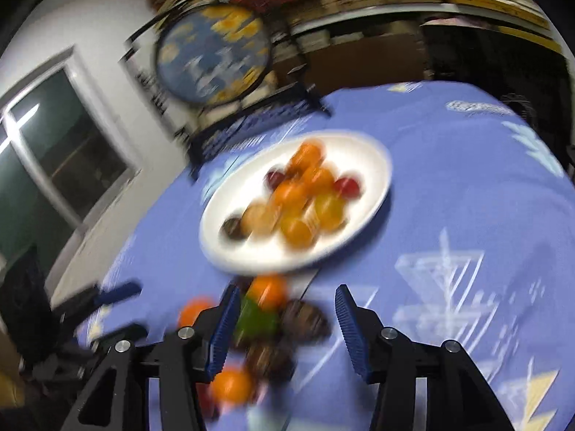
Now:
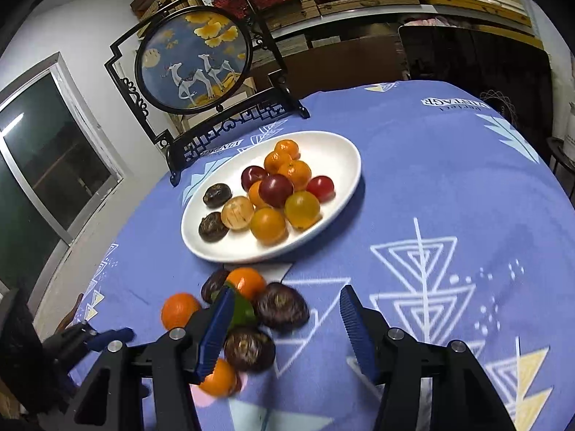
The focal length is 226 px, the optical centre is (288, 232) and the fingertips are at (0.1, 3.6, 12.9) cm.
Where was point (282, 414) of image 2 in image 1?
[300, 425]
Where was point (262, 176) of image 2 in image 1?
[286, 179]
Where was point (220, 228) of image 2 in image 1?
[241, 233]
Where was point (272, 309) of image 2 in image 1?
[296, 321]
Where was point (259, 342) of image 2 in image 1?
[280, 353]
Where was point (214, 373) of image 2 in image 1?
[229, 379]
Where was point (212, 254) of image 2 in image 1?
[233, 260]
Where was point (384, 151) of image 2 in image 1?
[411, 155]
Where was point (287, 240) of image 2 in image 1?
[312, 249]
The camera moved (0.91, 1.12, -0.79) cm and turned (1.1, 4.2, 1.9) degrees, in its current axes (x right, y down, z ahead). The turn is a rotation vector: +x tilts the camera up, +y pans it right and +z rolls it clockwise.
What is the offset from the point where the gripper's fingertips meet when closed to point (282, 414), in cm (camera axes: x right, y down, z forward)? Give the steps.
Same point in image 1: (300, 425)
Lens distortion: too large to triangulate
Depth ≈ 12.9 cm
Right of the camera ≈ -0.4 cm
Down from the camera ≈ 13.6 cm
Offset = (right, down, depth) - fingertips = (-0.4, 13.6, 12.9) - (0.1, 3.6, 12.9) = (-0.5, 10.0, 0.0) cm
Would the fingertips close on that exact spot? no
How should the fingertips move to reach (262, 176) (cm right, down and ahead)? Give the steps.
Same point in image 1: (286, 179)
Lens distortion: small
Corrected for the turn = (286, 179) rotated by (-1.1, -4.2, -1.9) degrees = (268, 184)
Parallax in y = 184 - 176 = 8 px, too small to triangulate
Depth ≈ 29.7 cm
Right of the camera ≈ -3.5 cm
Down from the camera ≈ -7.6 cm
Offset = (right, down, depth) - fingertips = (-3.5, -7.6, 29.7) - (0.1, 3.6, 12.9) = (-3.6, -11.2, 16.8) cm
Would the fingertips close on that exact spot? no
